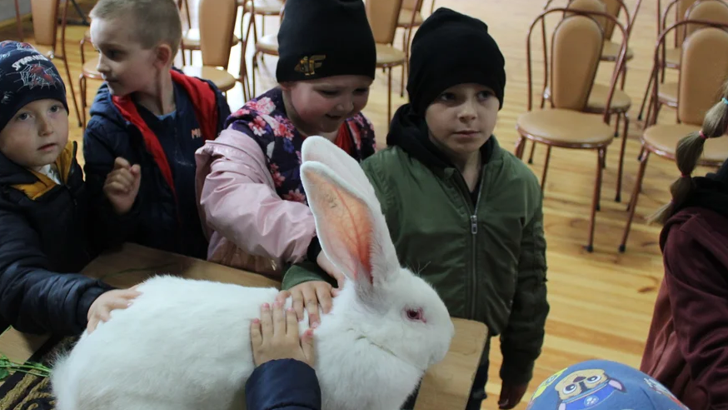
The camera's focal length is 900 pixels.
[request] How far off is the black beanie hat at [452, 57] from whoever took this picture in metres?
[reply] 1.67
[request] Would you say the point at [529, 326] lies more than 1 meter from where the camera is? Write 1 for yes and 0 for no.
[reply] 1
[request] Not the pixel distance, the real one: how far is the boy in navy bandana cap at [25, 195] from the boy in red and navy jacket at [148, 122] in metres?
[reply] 0.40
[request] Estimate how far from the lens the boy in navy bandana cap at [25, 195] is. Use metres.
[reply] 1.62
